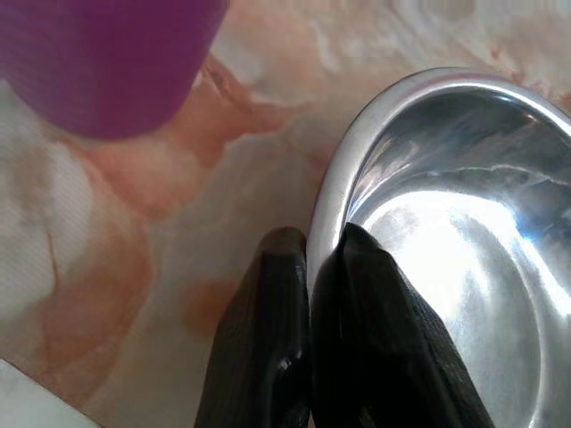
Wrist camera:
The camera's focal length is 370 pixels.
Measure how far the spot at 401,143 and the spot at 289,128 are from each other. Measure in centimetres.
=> About 4.8 centimetres.
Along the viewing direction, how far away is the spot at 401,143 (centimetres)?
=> About 12.8 centimetres.
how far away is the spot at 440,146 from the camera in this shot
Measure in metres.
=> About 0.138 metres.
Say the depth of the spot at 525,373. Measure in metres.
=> About 0.150 metres.
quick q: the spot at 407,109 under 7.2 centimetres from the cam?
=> No.
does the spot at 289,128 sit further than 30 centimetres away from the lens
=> No.
